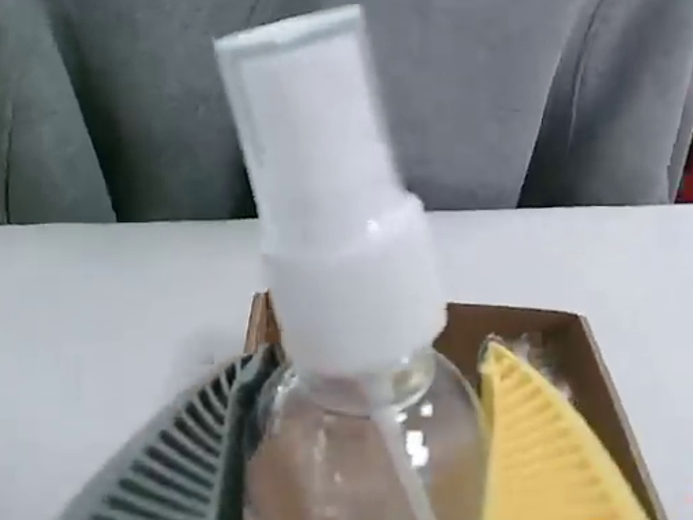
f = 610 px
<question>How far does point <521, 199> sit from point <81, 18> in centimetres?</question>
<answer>39.7 cm</answer>
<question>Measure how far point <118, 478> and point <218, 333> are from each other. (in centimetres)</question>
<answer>30.0 cm</answer>
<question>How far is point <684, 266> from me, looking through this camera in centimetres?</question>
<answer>47.9 cm</answer>
